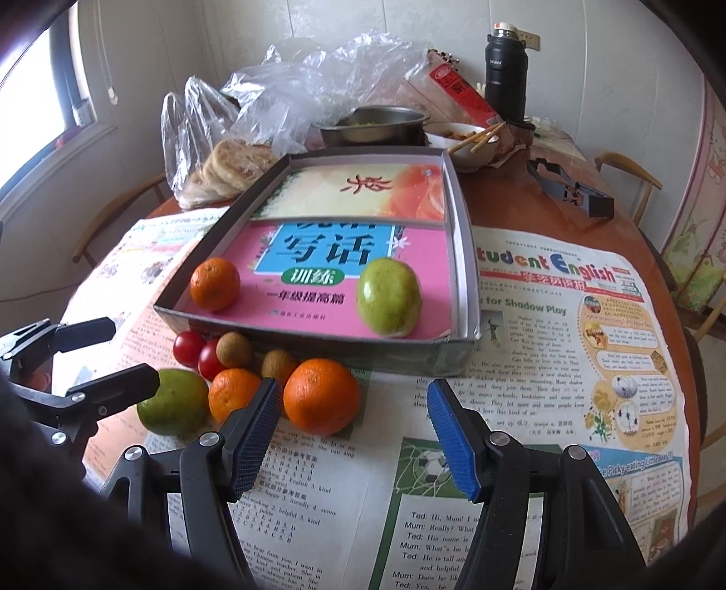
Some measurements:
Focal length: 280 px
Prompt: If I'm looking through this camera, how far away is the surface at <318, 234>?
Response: It's roughly 9.9 inches from the lens.

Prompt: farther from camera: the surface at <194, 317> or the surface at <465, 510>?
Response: That's the surface at <194, 317>.

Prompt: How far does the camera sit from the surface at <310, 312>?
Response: Around 7.5 inches.

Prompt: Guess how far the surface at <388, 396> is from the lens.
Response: Roughly 6.2 inches.

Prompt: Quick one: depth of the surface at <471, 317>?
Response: Somewhere near 5.9 inches.

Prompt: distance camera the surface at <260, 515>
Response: 4.5 inches, roughly.

